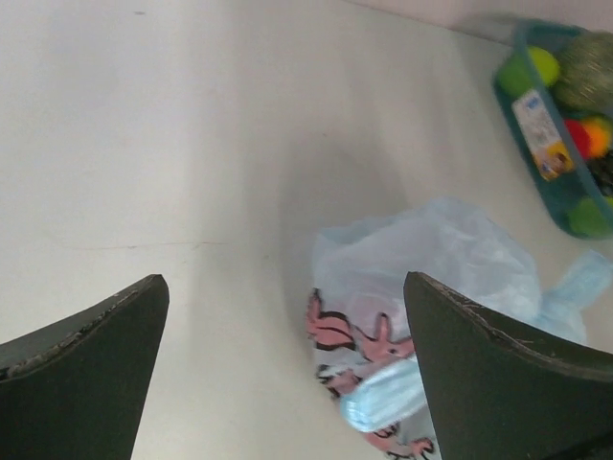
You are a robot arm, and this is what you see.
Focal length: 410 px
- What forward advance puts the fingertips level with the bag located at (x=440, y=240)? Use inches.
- Approximately 4.3 in.
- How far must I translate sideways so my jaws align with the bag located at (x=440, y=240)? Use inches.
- That's 4.5 in to the right.
